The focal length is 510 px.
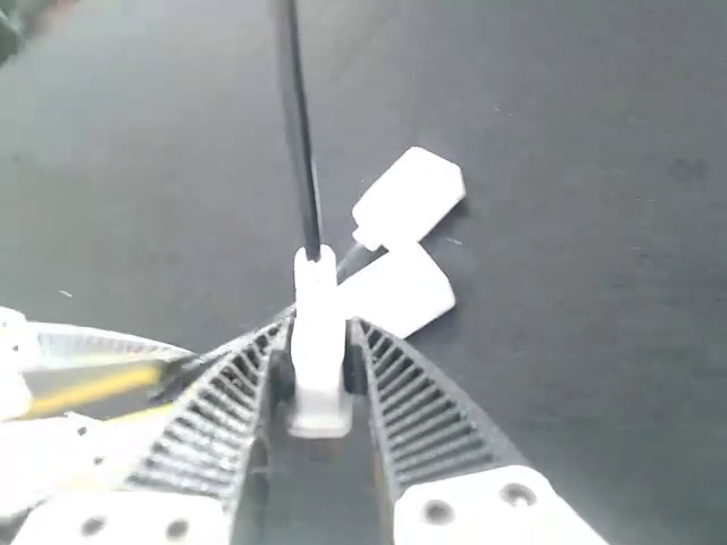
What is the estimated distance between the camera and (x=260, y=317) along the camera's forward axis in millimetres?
259

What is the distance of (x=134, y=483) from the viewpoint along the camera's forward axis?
0.259 ft

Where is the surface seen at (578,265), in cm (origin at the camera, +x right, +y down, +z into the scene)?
(9.3, 0.0, 21.8)

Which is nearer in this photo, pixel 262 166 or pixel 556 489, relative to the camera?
pixel 556 489

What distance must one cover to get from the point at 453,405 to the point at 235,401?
0.135 feet

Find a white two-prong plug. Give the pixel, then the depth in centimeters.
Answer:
(317, 353), 12.0 centimeters

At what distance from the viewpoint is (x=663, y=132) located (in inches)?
9.61

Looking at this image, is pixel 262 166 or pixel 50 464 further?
pixel 262 166

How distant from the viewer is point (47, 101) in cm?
50.9

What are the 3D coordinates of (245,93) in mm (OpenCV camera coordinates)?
(-85, -131, 393)

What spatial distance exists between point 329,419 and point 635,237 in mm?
163

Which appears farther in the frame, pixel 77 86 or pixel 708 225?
pixel 77 86

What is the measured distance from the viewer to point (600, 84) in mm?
276

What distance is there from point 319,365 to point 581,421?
0.368ft

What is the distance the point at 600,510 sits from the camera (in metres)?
0.165

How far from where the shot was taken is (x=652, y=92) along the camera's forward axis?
0.261 metres

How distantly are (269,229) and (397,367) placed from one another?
0.650 feet

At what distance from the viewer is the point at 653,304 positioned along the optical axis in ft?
0.650
